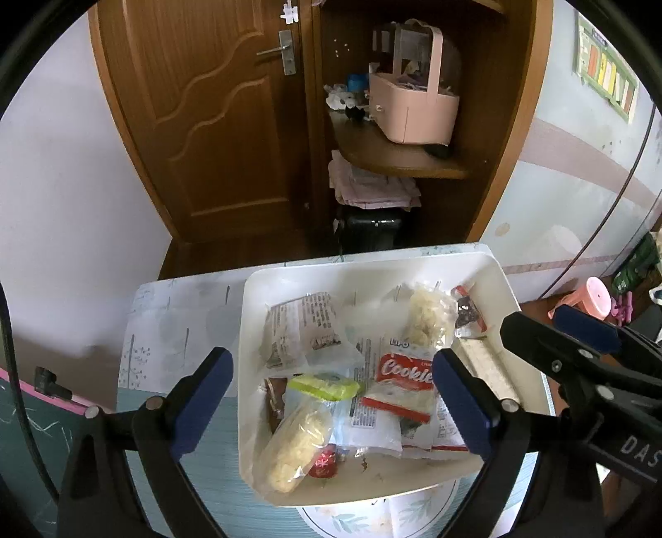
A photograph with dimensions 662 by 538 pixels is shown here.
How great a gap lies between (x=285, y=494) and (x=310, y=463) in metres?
0.04

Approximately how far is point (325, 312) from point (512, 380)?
251 mm

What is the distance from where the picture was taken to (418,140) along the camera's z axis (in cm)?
52.3

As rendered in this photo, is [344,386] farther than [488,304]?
No

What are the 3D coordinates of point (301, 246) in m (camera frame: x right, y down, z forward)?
(-0.142, -0.177, 1.313)

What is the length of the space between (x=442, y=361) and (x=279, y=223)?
1321mm

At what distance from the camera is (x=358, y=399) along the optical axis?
0.761ft

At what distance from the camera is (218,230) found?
1314 mm

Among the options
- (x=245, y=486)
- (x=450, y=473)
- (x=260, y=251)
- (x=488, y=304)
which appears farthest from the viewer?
(x=260, y=251)

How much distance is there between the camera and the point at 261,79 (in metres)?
0.71

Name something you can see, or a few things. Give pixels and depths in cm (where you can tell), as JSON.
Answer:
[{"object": "wooden door", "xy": [215, 116], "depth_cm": 80.3}, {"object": "dark board", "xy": [33, 418]}, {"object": "green packet", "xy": [325, 385], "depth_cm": 20.3}, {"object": "white tray", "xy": [422, 265], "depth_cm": 29.9}, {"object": "pink basket", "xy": [414, 112], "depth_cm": 46.0}, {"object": "pale patterned cloth", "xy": [174, 327], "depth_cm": 33.6}]

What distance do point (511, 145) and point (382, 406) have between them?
1.654 ft

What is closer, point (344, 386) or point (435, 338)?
point (344, 386)

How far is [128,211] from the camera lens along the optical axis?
2.854 feet

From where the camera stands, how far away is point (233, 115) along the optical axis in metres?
0.82

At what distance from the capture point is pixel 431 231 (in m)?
0.76

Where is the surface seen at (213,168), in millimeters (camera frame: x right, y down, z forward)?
(-533, -518, 1007)

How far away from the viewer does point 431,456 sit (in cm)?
20.6
